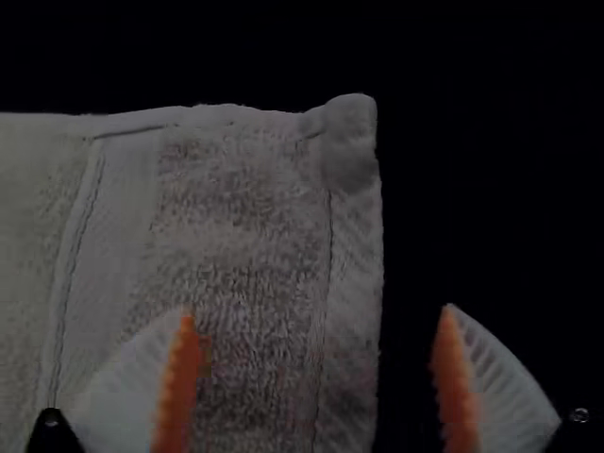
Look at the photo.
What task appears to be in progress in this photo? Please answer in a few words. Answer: Handling a towel, possibly to fold it
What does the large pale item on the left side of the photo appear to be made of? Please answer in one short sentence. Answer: It appears to be made of looped terry cloth fabric.
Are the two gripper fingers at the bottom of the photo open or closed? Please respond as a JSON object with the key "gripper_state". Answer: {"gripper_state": "open"}
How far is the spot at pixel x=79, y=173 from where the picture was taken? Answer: 14.9 cm
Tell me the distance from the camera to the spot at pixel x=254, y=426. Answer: 11.7 cm
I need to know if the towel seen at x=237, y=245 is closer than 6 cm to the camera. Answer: No
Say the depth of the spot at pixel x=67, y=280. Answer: 13.6 cm
